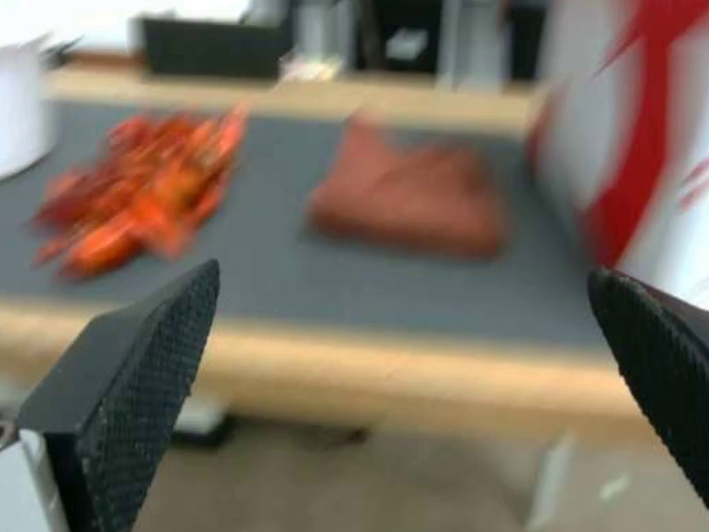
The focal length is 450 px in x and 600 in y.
depth at the mat seen at 289,278 ... 12.2 inches
lens-to-spot at 130,500 distance ... 3.2 inches
the spot at 150,272 observed depth ... 12.2 inches
dist the mat seen at 289,278 to the table seen at 436,387 ... 4.7 inches
measured depth of the table seen at 436,387 ... 9.4 inches
